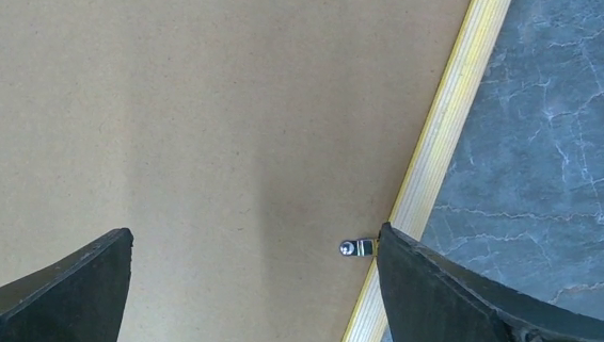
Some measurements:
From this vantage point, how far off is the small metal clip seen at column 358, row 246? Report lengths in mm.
227

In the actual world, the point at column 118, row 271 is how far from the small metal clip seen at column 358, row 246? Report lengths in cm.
12.7

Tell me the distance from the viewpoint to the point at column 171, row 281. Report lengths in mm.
235

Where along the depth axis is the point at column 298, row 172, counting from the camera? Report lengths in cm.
23.3

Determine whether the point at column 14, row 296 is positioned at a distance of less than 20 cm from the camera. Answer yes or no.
Yes

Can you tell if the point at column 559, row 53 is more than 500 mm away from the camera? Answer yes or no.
No

